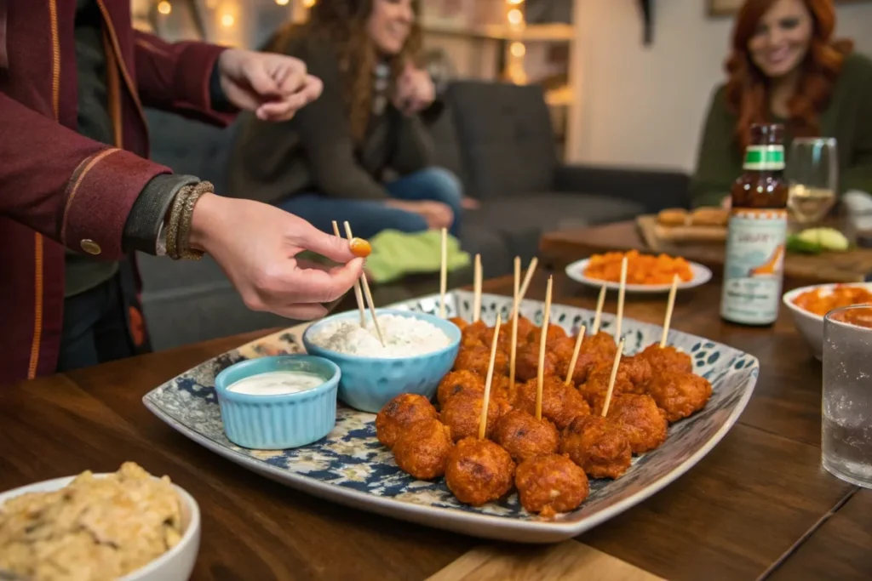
**Question:** depth from camera for the light blue ceramic bowl located at 388,371
Give it in centimeters.
**Answer:** 79.6 cm.

**Question:** What is the Euclidean distance between the blue and white patterned platter located at 435,504 and the beer bottle located at 757,232 in centimeters?
**Answer:** 51.4 cm.

**Question:** I want to know how far the beer bottle located at 757,232 is from the camera. Give it in centimeters.
**Answer:** 100.6 cm.

**Question:** Along the viewing direction, how far away is the blue and white patterned platter located at 435,504 in centimeters?
**Answer:** 66.8 cm.

**Question:** If I'm looking through this camera, how far away is the spot at pixel 257,258 in centimeters?
**Answer:** 70.0 cm.

